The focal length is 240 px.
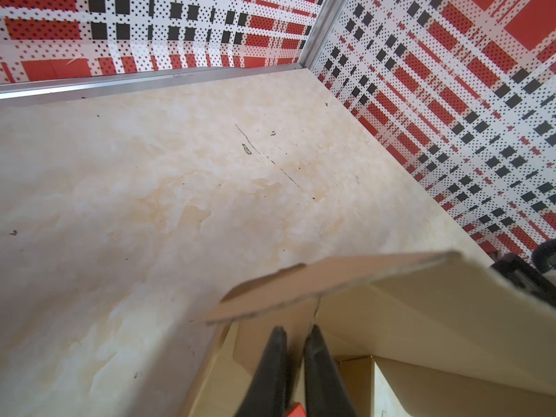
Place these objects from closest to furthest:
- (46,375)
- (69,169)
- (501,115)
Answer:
(46,375)
(69,169)
(501,115)

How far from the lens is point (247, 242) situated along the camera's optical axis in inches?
11.85

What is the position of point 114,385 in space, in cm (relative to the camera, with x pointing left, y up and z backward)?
(12.5, -12.7, -19.3)

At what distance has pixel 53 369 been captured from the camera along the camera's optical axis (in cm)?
18.6

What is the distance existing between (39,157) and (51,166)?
1.4 centimetres

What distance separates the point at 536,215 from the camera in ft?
1.697

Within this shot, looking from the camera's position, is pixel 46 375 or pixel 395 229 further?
pixel 395 229

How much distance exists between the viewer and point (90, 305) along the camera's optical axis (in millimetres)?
212

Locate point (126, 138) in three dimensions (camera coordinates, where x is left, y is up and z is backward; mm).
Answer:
(186, 81, -307)

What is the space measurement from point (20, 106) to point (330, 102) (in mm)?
547

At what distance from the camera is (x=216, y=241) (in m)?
0.286

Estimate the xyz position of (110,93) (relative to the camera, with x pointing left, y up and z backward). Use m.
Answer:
(0.223, 0.144, -0.332)

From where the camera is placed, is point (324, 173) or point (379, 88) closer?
point (324, 173)

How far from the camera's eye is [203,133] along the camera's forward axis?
0.364 m

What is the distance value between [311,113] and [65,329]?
500 mm

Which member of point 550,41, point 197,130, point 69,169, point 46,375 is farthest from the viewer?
point 550,41

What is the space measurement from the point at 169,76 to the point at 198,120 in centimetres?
10.7

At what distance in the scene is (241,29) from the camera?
485mm

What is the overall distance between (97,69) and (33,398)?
1.216 feet

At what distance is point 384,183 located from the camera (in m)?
0.510

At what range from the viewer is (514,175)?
511 millimetres

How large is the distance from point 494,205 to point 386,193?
12.67 inches

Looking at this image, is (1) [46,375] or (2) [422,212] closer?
(1) [46,375]
